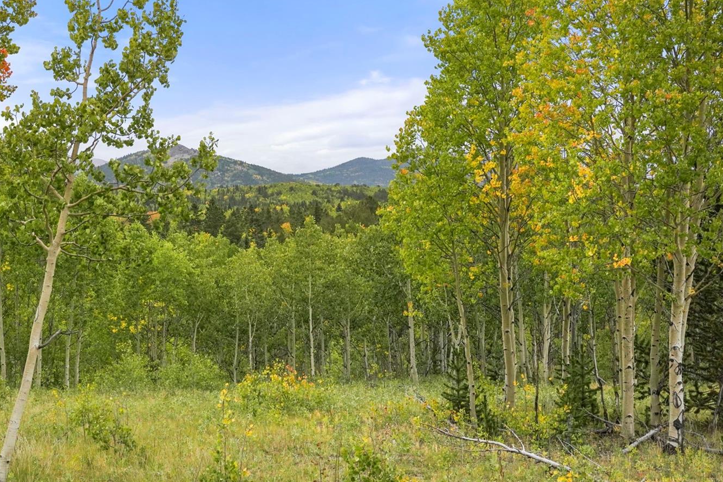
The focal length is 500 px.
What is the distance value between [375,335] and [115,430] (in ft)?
143

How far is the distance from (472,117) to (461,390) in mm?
8427

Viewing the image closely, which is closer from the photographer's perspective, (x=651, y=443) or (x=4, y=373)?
(x=651, y=443)

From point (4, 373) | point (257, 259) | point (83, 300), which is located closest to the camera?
point (4, 373)

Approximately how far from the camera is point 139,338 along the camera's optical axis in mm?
49809

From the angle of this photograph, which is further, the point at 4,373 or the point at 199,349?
the point at 199,349

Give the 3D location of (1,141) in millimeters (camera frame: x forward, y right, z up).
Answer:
(7442, -5454, 1498)

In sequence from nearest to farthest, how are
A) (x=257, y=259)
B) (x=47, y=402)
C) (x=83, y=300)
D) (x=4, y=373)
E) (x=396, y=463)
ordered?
(x=396, y=463) → (x=47, y=402) → (x=4, y=373) → (x=83, y=300) → (x=257, y=259)

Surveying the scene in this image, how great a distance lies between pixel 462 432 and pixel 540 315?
29.8 m

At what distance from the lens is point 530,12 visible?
13.6m

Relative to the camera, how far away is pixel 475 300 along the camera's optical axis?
1602 centimetres

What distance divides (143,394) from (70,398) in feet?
13.1

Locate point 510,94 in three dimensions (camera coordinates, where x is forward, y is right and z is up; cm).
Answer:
(1379, 413, 405)

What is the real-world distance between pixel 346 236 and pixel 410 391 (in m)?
44.3

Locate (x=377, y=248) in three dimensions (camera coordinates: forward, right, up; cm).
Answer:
(4167, 136, -65)

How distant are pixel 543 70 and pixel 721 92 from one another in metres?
3.93

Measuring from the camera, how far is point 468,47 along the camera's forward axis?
13667mm

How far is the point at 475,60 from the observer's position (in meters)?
13.5

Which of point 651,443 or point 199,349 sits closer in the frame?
point 651,443

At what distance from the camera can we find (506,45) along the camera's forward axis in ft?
44.7

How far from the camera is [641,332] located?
131 ft

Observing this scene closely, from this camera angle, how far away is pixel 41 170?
7.50 metres

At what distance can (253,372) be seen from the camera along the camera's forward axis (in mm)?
22812
